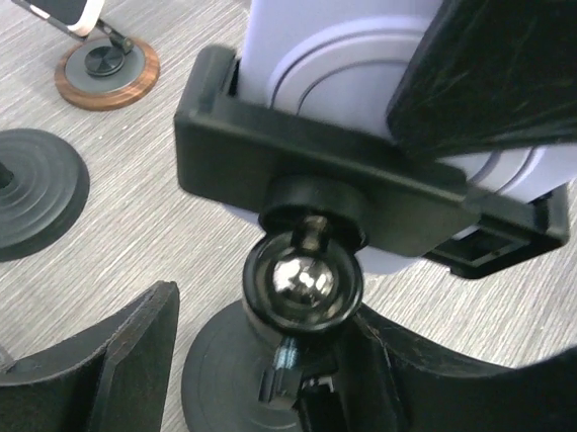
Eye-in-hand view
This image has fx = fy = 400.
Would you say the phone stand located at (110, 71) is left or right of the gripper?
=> left
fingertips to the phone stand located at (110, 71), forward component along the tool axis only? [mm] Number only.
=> 256
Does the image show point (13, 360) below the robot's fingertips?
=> yes
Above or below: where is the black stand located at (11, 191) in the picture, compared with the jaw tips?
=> above
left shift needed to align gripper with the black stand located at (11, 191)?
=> yes
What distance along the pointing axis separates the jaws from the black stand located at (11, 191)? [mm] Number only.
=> 129
